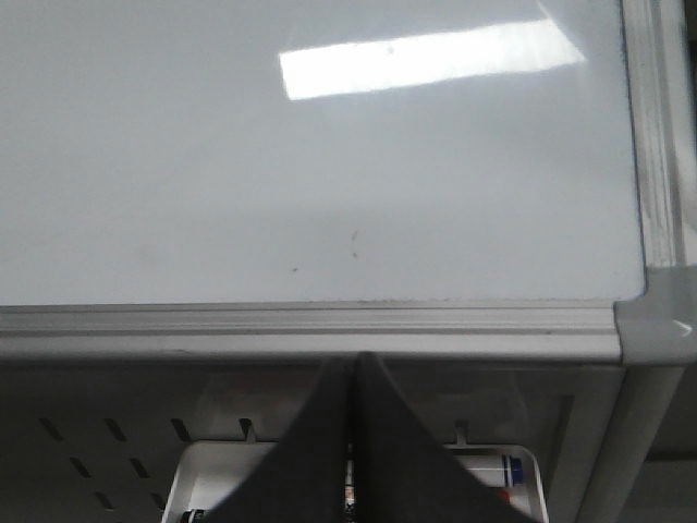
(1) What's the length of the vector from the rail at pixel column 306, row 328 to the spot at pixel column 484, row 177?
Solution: 90 mm
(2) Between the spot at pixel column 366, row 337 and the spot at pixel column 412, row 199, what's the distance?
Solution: 56 mm
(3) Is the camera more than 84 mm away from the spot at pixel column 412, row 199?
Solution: yep
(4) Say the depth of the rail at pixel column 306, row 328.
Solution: 205 mm
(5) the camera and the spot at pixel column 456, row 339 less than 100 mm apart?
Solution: nope
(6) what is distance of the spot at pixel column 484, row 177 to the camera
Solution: 205 mm
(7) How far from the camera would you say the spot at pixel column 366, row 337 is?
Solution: 204 mm
